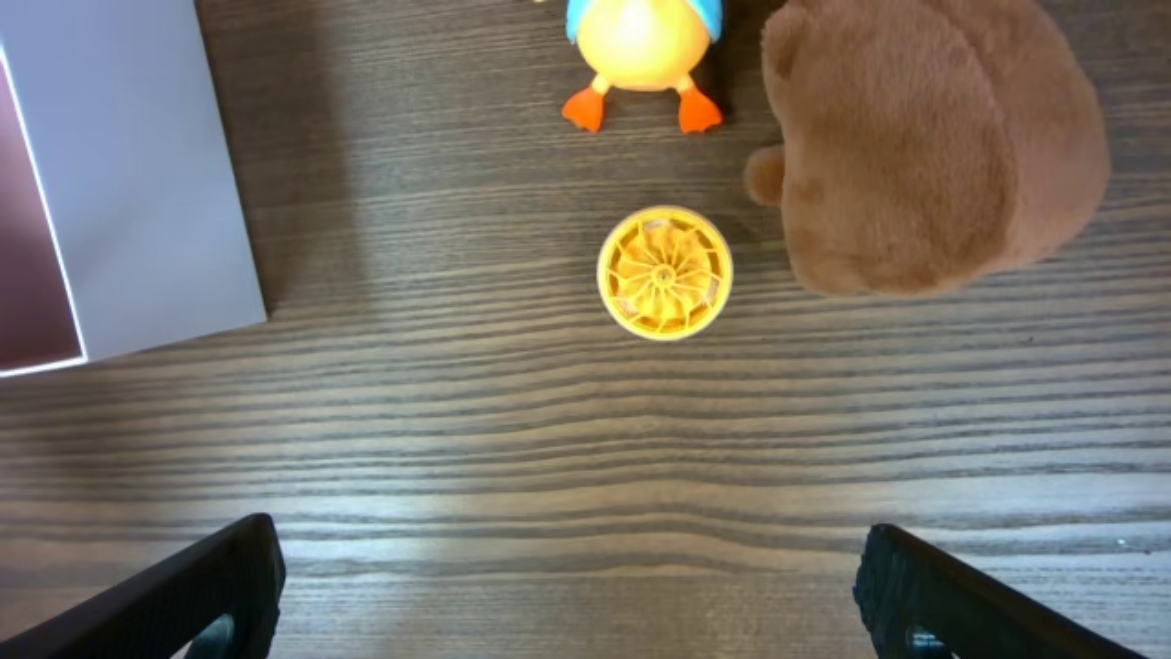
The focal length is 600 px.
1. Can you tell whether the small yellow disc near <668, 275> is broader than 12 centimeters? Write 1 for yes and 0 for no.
0
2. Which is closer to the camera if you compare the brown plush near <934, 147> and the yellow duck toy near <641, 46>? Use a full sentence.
Of the two, the brown plush near <934, 147> and the yellow duck toy near <641, 46>, the one nearest the camera is the brown plush.
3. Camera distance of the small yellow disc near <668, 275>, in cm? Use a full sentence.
The distance between the lens and the small yellow disc near <668, 275> is 22.4 centimeters.
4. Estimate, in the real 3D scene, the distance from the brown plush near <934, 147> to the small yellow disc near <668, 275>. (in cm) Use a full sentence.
The 3D distance between the brown plush near <934, 147> and the small yellow disc near <668, 275> comes to 9.5 centimeters.
